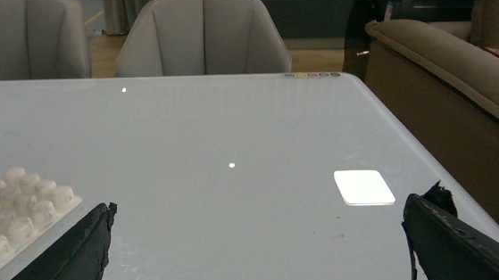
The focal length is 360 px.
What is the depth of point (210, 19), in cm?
100.2
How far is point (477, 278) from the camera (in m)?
0.075
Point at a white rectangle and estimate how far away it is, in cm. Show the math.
Location: (361, 186)
Edge pixels: (338, 188), (388, 188)
Apparent span = 388 - 338 = 50 px
Physical span ≈ 7.3 cm
Distance = focal length × physical span / apparent span = 360 × 7.3 / 50 = 52.6 cm
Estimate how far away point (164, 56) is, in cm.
101.2
